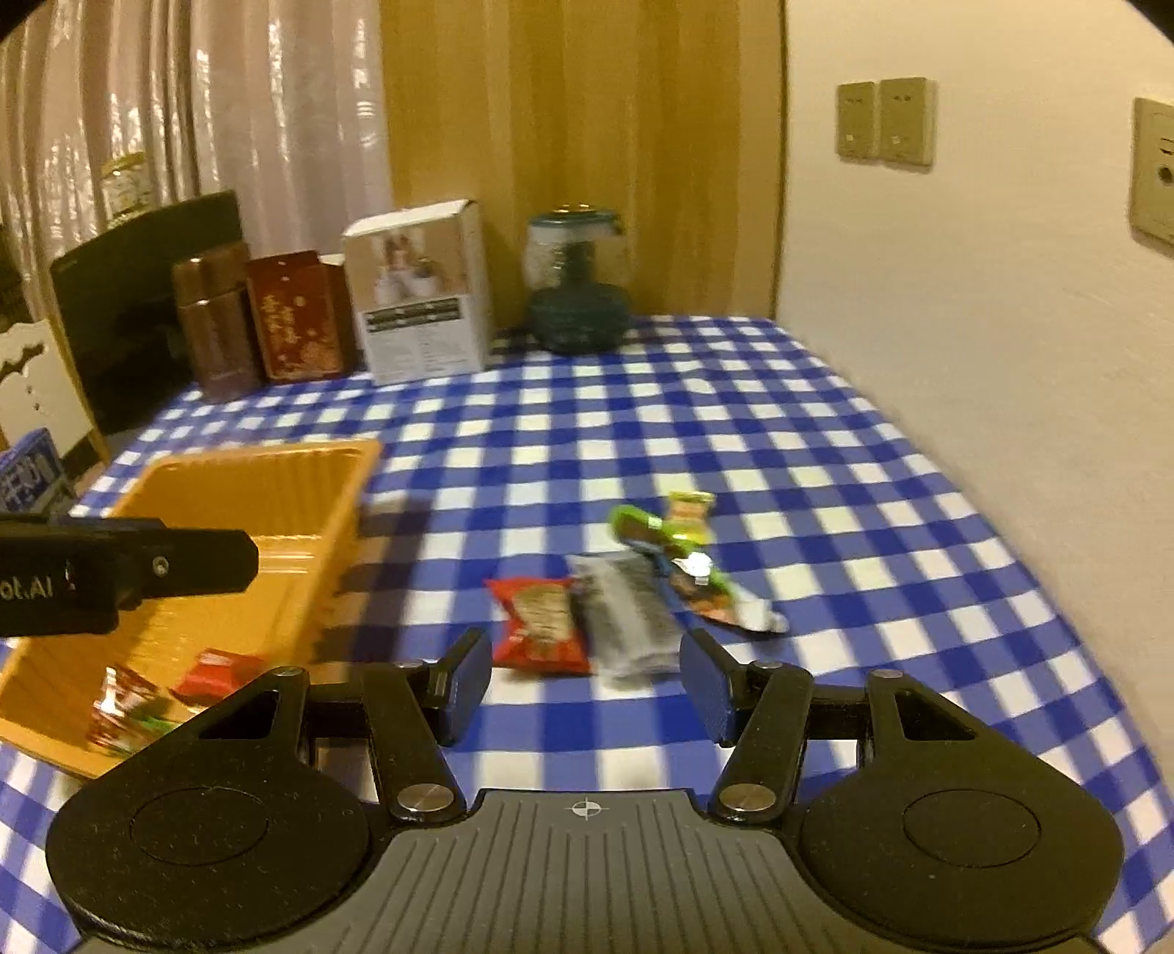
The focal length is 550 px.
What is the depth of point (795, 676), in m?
0.090
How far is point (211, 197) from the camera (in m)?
0.717
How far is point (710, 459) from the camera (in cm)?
43.3
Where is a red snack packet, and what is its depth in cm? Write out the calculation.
Position in the image: (544, 641)
Endpoints: (533, 578), (542, 672)
Span in the image = √((542 - 533)² + (672 - 578)²) = 94 px
True span ≈ 5.0 cm
Distance = focal length × true span / span in the image = 550 × 5.0 / 94 = 29.3 cm
